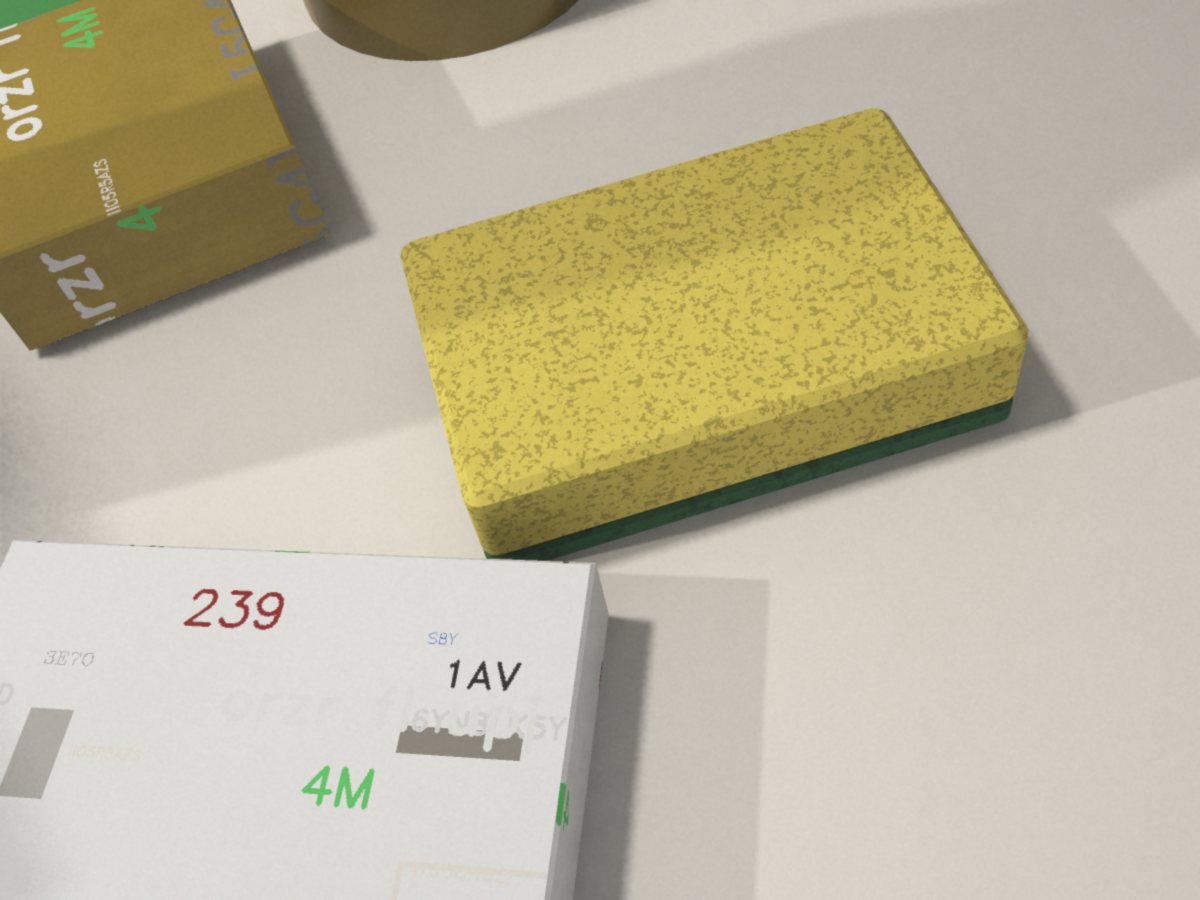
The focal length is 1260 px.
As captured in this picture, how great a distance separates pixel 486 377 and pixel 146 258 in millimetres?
100

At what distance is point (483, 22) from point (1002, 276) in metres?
0.154

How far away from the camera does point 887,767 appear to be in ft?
0.709

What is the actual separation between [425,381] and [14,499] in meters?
0.093

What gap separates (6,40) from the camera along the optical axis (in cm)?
32.1

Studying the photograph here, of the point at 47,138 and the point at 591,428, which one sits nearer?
the point at 591,428

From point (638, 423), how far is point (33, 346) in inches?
6.09

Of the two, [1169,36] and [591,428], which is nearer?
[591,428]

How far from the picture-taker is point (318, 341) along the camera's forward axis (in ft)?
0.951

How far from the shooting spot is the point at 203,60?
305 millimetres

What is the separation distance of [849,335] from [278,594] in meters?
0.115

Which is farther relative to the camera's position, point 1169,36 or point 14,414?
point 1169,36

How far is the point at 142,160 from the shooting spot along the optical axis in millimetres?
286

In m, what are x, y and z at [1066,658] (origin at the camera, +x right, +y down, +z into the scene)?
(0.083, 0.037, 0.223)

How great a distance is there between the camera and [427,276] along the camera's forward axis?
25.9 cm

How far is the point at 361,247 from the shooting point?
12.04 inches

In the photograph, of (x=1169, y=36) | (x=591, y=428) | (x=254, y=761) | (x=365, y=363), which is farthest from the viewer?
(x=1169, y=36)

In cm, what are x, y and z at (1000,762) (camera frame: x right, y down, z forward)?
(6.8, 5.3, 21.4)

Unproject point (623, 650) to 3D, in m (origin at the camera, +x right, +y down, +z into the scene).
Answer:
(0.004, 0.037, 0.235)

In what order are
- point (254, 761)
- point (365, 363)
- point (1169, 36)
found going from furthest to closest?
point (1169, 36)
point (365, 363)
point (254, 761)

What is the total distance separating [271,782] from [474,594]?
0.150 feet

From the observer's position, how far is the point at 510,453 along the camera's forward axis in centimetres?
23.1

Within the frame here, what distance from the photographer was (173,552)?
0.235m
